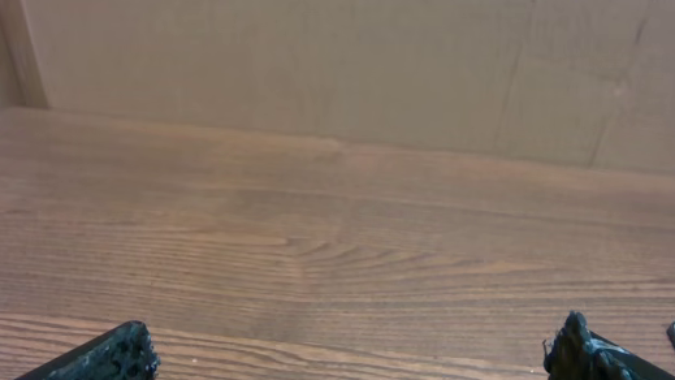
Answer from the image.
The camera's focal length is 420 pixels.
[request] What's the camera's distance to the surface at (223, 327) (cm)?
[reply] Estimated at 31.1 cm.
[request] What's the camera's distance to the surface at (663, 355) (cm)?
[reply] Estimated at 30.2 cm.
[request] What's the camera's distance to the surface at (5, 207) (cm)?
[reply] Estimated at 43.7 cm.
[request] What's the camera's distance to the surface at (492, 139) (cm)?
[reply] Estimated at 61.0 cm.
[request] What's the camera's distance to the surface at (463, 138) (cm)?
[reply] Estimated at 61.6 cm.
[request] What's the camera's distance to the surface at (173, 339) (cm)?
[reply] Estimated at 30.1 cm.
